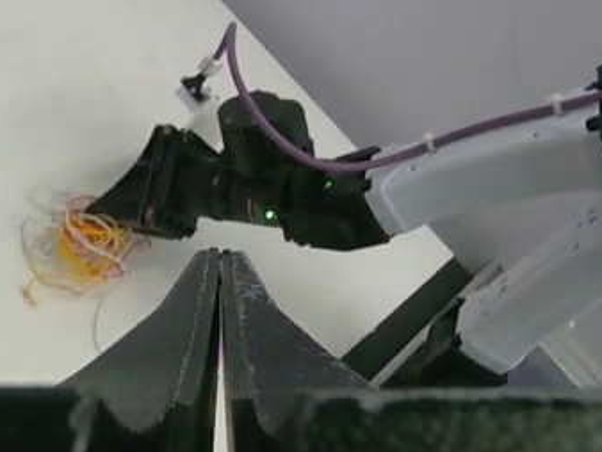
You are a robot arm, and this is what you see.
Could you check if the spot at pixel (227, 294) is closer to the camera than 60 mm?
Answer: nope
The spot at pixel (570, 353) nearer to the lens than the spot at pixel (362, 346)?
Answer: nope
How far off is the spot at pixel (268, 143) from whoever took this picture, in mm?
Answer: 566
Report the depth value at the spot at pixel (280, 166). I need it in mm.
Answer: 581
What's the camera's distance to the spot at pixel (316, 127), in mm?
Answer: 980
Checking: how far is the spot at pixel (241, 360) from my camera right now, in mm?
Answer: 88
